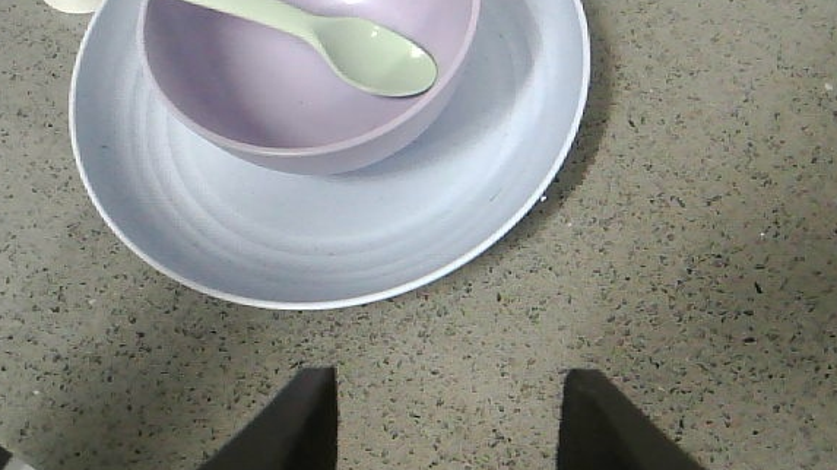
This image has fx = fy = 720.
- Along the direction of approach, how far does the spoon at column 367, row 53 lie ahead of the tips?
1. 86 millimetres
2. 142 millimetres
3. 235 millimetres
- 3.
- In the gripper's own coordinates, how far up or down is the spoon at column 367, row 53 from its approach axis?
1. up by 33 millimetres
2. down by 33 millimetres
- 1.
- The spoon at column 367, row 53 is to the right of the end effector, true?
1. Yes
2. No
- 2.
